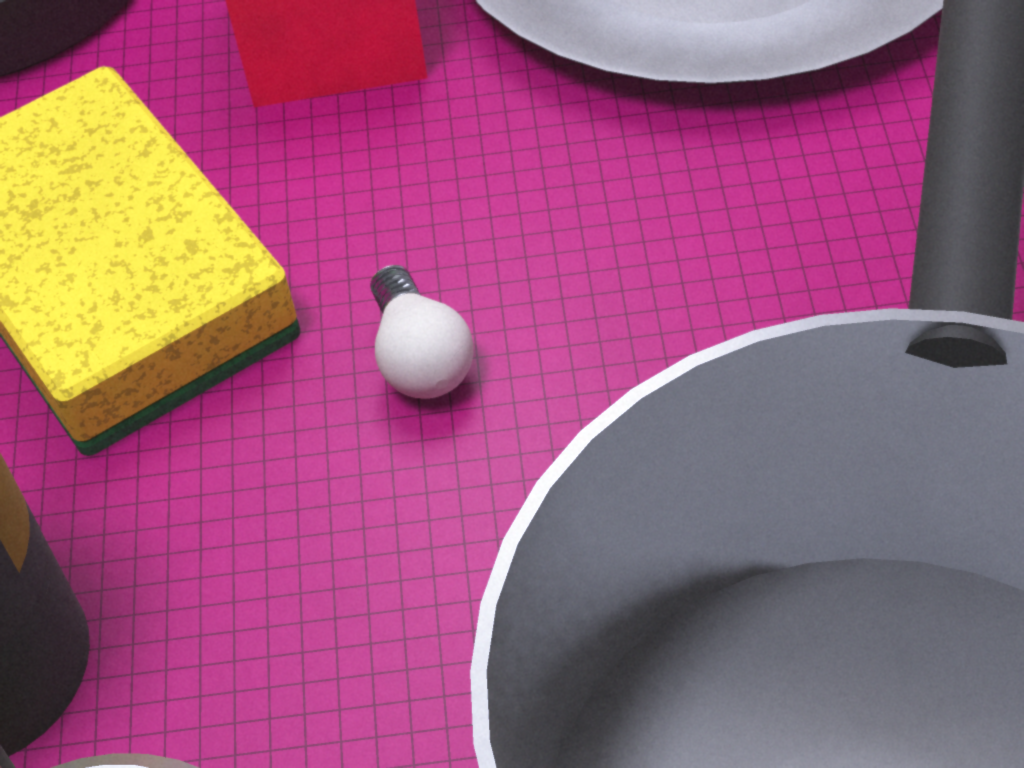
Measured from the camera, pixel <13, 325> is 50 cm away.
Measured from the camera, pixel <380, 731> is 45 cm away.
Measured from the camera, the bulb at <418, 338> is 49 cm away.
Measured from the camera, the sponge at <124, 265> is 51 cm away.
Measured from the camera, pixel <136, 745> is 45 cm away.
